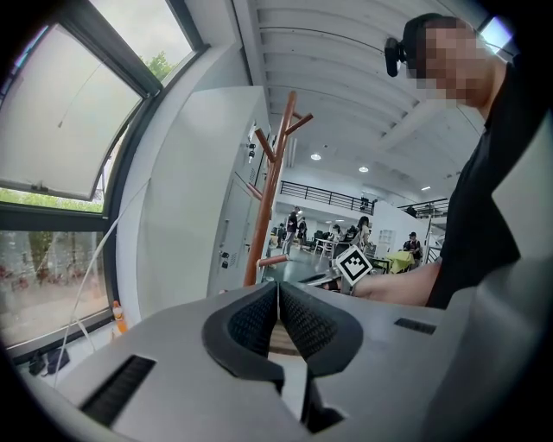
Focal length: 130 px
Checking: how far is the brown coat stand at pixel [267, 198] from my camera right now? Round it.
14 inches

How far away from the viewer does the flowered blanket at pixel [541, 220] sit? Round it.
I can't answer that: there isn't a flowered blanket in the photo.

